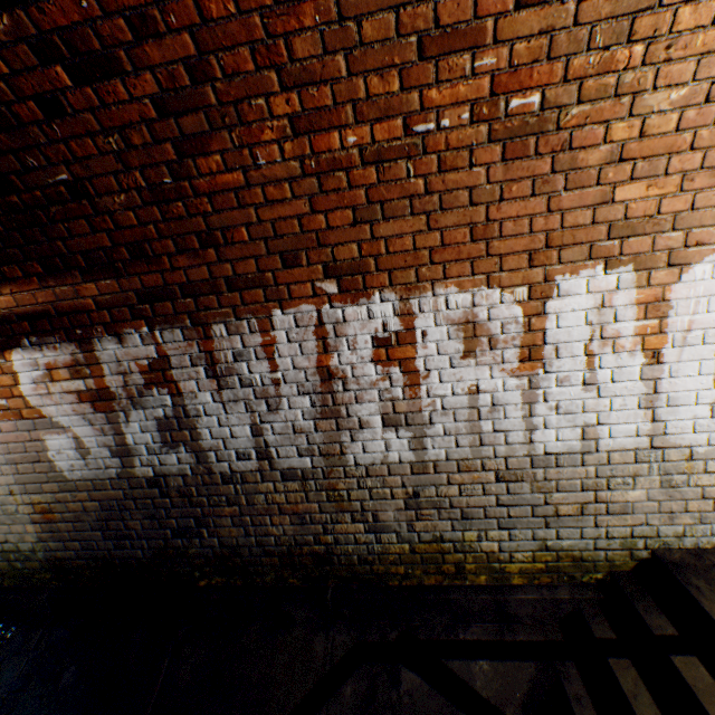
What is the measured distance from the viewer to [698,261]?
1.91 metres

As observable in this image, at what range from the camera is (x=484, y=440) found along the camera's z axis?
7.72 ft

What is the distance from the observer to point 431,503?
2.51 metres

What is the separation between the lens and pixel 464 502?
8.14 feet

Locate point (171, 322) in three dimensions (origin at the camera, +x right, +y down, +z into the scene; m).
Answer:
(-1.23, -0.23, 2.37)

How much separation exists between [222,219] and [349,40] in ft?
3.49

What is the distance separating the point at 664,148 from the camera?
5.63ft

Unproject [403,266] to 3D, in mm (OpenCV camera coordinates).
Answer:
(270, -531, 2084)

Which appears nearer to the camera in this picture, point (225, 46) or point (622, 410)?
point (225, 46)

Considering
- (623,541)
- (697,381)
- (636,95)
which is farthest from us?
(623,541)

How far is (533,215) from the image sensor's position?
1.91 meters

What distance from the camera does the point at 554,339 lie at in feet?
6.97

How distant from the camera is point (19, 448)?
284 centimetres

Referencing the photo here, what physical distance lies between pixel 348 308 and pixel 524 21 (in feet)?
4.92

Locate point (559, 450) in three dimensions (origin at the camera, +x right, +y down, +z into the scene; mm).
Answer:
(1301, 602, 2307)

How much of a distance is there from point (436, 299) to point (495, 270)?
1.19ft

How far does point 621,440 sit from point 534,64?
6.95ft

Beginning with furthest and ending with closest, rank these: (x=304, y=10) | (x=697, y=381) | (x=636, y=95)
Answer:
(x=697, y=381) → (x=636, y=95) → (x=304, y=10)

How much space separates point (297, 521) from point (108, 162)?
2.55m

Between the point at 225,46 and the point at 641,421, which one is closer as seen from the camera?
the point at 225,46

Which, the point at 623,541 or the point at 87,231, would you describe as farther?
the point at 623,541

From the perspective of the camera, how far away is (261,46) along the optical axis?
1.53 metres

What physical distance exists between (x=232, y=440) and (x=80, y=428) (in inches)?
47.6
